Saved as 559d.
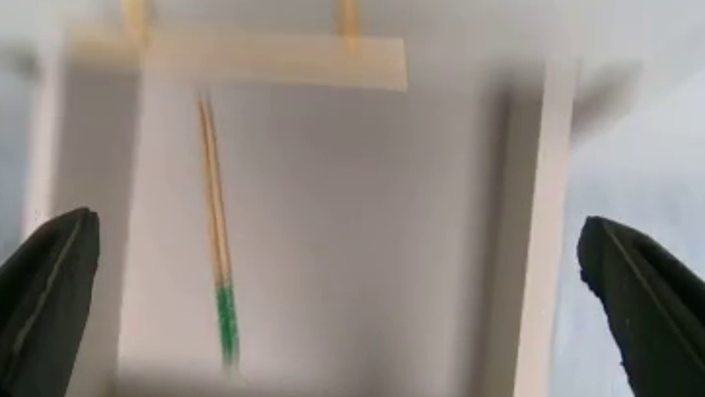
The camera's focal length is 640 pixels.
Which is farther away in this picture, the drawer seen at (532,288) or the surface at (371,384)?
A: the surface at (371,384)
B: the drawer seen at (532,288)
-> A
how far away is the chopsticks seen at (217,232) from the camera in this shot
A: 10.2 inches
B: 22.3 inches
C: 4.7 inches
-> B
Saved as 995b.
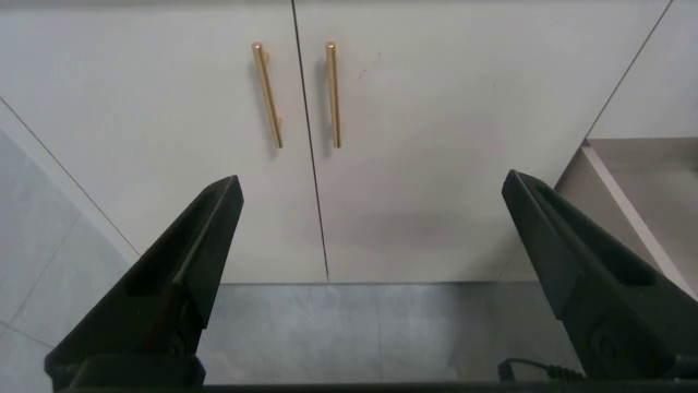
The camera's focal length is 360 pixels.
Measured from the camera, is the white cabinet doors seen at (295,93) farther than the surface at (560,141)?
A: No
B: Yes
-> A
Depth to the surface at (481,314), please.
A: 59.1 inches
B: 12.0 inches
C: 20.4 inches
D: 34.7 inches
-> D
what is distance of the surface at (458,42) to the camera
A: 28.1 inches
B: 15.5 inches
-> B
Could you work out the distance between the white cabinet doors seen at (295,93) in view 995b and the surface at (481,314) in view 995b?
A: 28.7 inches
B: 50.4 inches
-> A
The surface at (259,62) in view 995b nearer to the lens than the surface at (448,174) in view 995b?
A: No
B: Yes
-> B
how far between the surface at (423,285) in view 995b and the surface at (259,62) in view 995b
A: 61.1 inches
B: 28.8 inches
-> B
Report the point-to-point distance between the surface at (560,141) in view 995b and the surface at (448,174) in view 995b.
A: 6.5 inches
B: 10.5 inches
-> A
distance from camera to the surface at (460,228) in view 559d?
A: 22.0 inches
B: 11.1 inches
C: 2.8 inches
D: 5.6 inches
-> A
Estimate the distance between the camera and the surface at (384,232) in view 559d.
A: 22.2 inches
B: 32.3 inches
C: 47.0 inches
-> A
